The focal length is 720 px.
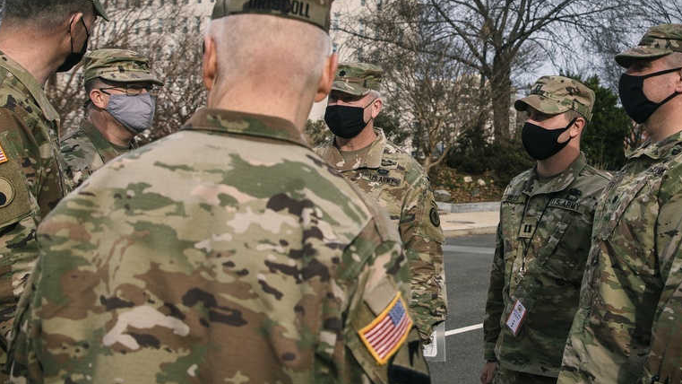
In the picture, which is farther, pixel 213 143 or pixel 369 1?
pixel 369 1

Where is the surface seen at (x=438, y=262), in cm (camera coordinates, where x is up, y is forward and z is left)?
(-40, 414, -56)

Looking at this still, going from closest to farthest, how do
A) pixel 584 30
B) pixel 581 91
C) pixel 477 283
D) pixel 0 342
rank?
pixel 0 342, pixel 581 91, pixel 477 283, pixel 584 30

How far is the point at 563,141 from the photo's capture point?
4.01 metres

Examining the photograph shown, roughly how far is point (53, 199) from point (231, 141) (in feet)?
4.35

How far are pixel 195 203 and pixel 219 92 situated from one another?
28cm

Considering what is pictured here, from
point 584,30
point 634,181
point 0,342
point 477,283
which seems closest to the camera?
point 0,342

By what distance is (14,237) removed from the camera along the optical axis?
7.61ft

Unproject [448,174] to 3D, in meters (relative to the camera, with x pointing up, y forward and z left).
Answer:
(0.61, 25.01, -3.71)

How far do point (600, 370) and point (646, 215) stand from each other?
2.03 feet

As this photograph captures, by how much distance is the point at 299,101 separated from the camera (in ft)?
5.22

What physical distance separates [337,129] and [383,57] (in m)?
20.4

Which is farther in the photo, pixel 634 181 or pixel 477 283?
pixel 477 283

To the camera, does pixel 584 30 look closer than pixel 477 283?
No

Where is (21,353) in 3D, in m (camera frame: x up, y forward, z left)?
(-0.35, 1.57, 0.70)

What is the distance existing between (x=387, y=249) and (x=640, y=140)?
80.8 ft

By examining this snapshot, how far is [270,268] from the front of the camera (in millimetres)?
1444

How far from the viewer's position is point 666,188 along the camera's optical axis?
2786mm

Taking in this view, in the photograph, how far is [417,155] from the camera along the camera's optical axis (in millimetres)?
25603

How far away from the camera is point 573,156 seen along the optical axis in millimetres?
4027

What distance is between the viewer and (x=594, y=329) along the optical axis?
2.87m

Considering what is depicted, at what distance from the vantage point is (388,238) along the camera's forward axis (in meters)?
1.53

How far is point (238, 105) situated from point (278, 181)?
8.3 inches
